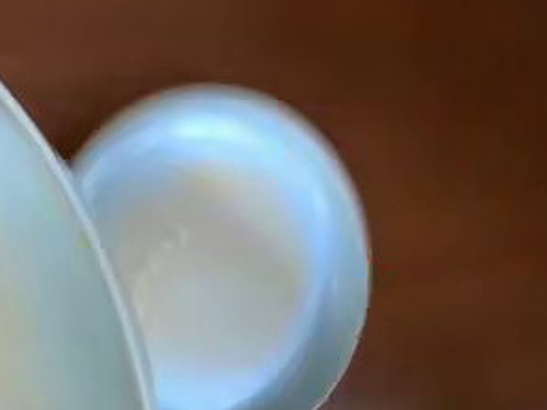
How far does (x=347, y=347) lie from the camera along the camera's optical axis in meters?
0.358

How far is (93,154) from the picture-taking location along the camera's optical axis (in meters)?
0.274

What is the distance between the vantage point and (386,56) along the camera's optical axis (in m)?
0.419

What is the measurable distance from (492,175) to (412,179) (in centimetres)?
7.6

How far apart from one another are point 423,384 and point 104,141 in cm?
26.2

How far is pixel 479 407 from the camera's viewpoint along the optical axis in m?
0.433

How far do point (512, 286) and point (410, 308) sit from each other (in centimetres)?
9.8

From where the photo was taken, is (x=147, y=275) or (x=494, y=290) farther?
(x=494, y=290)

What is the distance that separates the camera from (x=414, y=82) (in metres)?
0.430

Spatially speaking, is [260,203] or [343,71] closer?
[260,203]

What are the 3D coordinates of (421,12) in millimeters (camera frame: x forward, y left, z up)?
(441, -95, 128)

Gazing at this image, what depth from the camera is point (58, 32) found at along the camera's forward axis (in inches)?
11.66

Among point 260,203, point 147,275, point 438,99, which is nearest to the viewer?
point 147,275

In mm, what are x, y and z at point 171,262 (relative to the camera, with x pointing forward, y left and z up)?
(309, 54, -30)

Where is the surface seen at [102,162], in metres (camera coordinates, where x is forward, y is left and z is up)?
(0.276, 0.080, 0.020)

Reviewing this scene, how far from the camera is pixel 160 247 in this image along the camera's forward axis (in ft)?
1.005

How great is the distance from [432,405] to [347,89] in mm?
211

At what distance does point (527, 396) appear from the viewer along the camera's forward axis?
461 millimetres

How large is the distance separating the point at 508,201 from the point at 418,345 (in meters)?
0.134

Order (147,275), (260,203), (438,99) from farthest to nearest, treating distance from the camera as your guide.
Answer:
(438,99), (260,203), (147,275)

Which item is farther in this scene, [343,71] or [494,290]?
[494,290]

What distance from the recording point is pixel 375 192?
1.318ft

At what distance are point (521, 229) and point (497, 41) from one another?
0.446 ft
